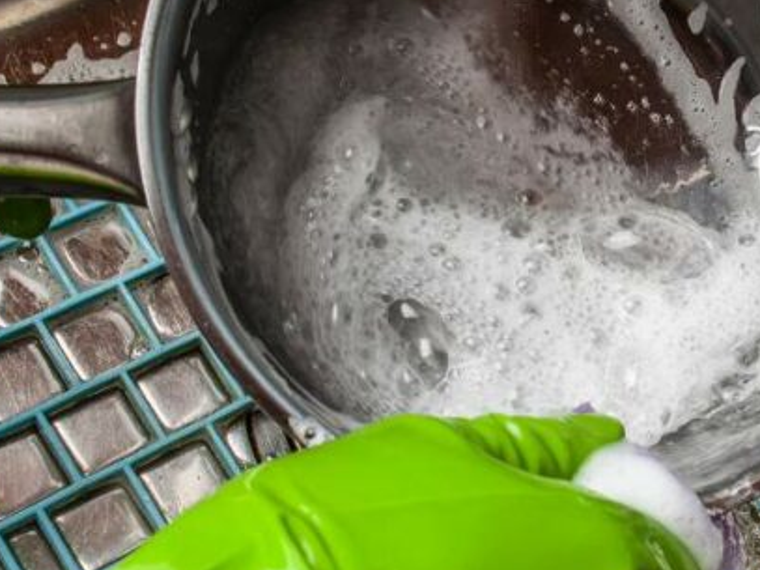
Input: Work out how far the white sponge at (656, 499) is from the camera's viewpoint. (in millimeters) Number only.
Output: 382
